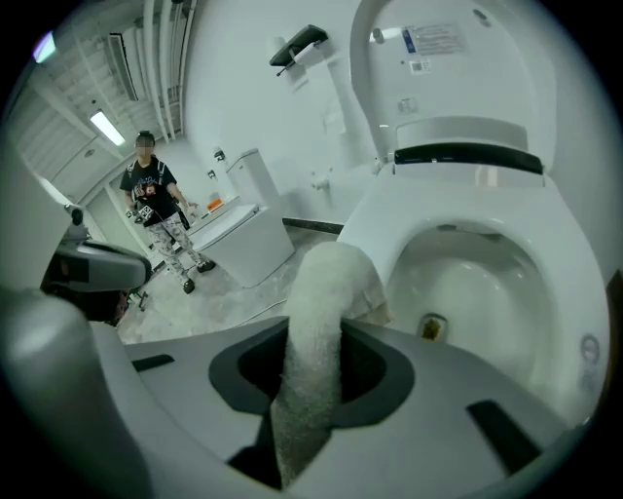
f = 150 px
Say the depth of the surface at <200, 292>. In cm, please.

That's 111.2cm.

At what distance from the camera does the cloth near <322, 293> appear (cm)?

9.0cm.

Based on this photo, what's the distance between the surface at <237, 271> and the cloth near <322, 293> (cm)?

Close to 87.1cm.

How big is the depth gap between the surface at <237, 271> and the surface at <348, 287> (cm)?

By about 72.9cm.

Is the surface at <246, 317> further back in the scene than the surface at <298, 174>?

no

